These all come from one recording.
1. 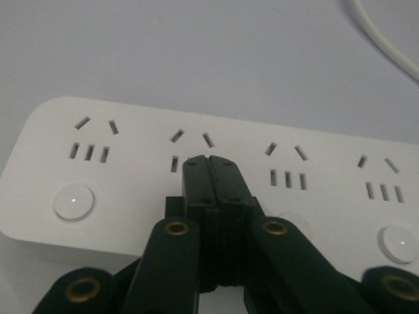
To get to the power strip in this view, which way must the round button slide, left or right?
Right
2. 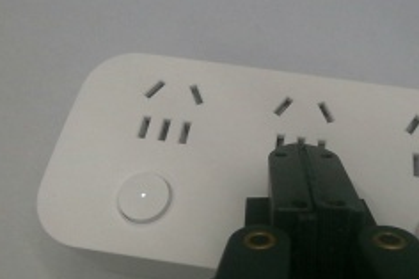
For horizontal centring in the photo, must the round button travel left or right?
Right
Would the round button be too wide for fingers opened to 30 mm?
Nope
